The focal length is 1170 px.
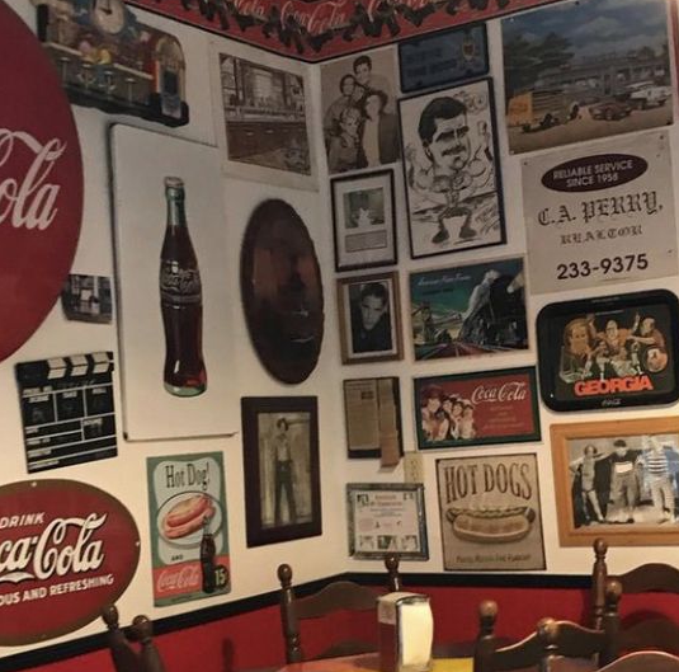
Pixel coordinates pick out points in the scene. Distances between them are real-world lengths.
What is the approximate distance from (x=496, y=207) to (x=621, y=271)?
18.0 inches

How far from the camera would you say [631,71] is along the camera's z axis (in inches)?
135

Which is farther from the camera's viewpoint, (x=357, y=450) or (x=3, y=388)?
(x=357, y=450)

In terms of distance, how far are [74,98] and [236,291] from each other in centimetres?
80

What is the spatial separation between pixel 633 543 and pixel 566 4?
162 centimetres

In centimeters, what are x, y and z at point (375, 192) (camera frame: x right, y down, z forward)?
(12, -48, 392)

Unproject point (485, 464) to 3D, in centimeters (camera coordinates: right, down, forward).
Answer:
(46, 40, 368)

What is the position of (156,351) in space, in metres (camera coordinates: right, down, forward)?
(-0.51, 0.04, 3.28)

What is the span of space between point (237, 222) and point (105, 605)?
4.08 ft

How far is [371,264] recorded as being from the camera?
392cm

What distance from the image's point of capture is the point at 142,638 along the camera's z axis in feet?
8.85

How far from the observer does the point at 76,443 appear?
9.93 feet

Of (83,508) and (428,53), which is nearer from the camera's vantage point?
(83,508)

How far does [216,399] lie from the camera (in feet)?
11.4

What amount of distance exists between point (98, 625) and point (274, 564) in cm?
74

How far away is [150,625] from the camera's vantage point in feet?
9.02

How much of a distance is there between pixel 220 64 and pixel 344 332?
973mm

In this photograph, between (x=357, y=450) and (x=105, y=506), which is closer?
(x=105, y=506)

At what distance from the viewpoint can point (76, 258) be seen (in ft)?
10.1

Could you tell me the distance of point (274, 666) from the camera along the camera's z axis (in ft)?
11.1

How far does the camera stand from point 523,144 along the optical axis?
11.9 ft
